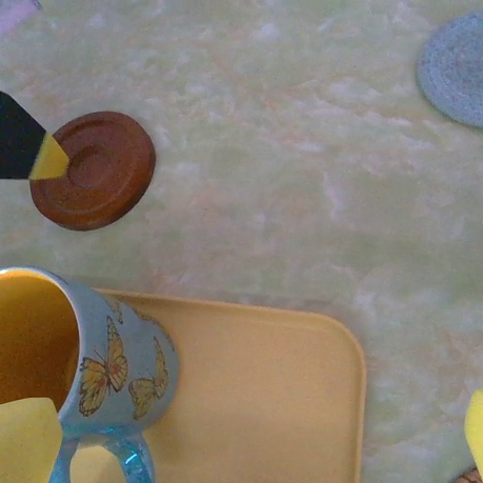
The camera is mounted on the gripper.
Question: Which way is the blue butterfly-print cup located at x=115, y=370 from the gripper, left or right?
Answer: Left, as far as I can tell.

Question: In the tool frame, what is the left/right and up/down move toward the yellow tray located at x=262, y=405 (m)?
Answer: In the gripper frame, pointing the fingers straight at the yellow tray located at x=262, y=405 calls for a shift of 0.003 m right and 0.124 m down.

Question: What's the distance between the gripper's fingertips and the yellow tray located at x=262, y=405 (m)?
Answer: The fingertips are 0.176 m from the yellow tray located at x=262, y=405.

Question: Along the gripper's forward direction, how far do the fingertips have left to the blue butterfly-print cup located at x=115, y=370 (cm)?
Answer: 8.3 cm along the approach axis.

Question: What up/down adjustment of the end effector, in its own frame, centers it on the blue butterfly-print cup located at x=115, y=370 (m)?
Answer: The up/down move of the end effector in its own frame that lines it up with the blue butterfly-print cup located at x=115, y=370 is 0.060 m down.

